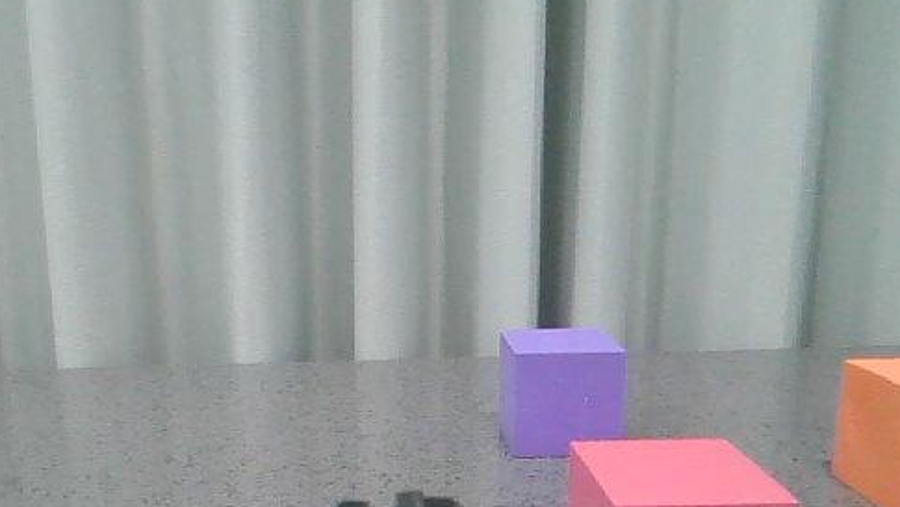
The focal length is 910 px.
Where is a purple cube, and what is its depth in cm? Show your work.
Position in the image: (561, 374)
Edges: (562, 329), (565, 456)
Size in pixels = √((565 - 562)² + (456 - 329)²) = 127 px
Real size ≈ 7.4 cm
Distance = focal length · real size / size in pixels = 910 · 7.4 / 127 = 53.0 cm
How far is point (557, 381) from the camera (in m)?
0.493
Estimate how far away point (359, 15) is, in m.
0.662
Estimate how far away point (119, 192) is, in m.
0.693
